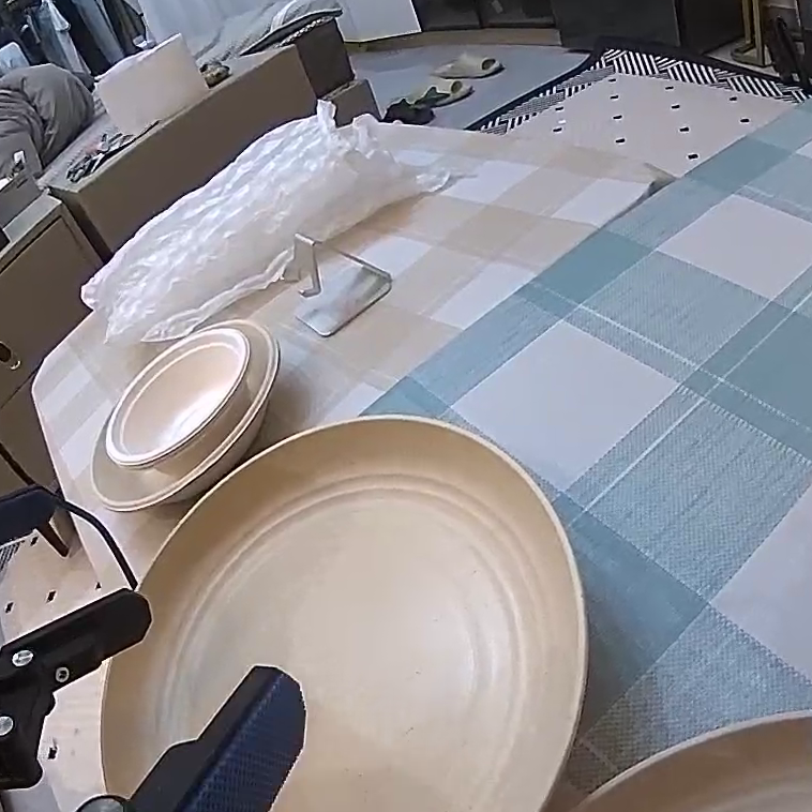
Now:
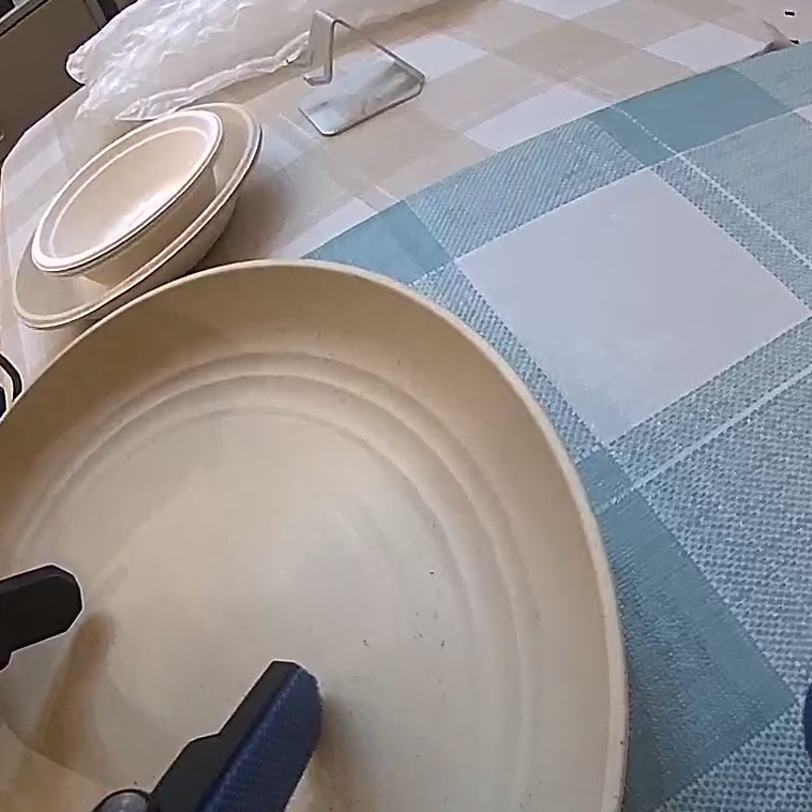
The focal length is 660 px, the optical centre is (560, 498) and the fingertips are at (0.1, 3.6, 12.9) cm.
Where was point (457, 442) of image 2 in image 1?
[482, 504]
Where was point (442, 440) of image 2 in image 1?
[474, 505]
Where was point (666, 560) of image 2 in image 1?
[610, 545]
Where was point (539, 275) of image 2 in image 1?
[506, 405]
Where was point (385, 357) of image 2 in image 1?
[430, 465]
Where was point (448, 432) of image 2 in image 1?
[475, 499]
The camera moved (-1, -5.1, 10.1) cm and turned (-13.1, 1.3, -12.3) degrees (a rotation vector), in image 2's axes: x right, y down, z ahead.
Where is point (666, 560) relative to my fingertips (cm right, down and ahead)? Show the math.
Same point in image 1: (610, 545)
Lens distortion: small
With the camera's turn undone = (610, 545) rotated by (13.1, -1.3, 12.3) degrees = (600, 402)
Shift in y = 402 - 560 = -158 px
Pixels from centre = 402 - 498 = -96 px
Depth = (focal length * move down - pixels from centre * move ahead) / shift = (660 * (-5.1) - (-96) * 10.1) / (-158) = (-3366 - (-969.6)) / (-158) = -2396.4 / (-158) = 15.2 cm
Right of the camera = (x - centre x) * depth / focal length = (666 - 560) * 15.2 / 660 = 2.4 cm
Down from the camera = (y - centre y) * depth / focal length = (560 - 498) * 15.2 / 660 = 1.4 cm
From the fingertips = (right, down, depth) - fingertips = (2.4, 1.4, 15.2) - (0.1, 3.6, 12.9) = (2.3, -2.2, 2.3) cm
Between the fingers? no
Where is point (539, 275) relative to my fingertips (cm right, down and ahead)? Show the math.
Same point in image 1: (506, 405)
Lens distortion: too large to triangulate
Depth by eye: about 19.2 cm
Right of the camera: about -0.6 cm
Down from the camera: about -6.8 cm
From the fingertips = (right, down, depth) - fingertips = (-0.6, -6.8, 19.2) - (0.1, 3.6, 12.9) = (-0.7, -10.4, 6.3) cm
Between the fingers? no
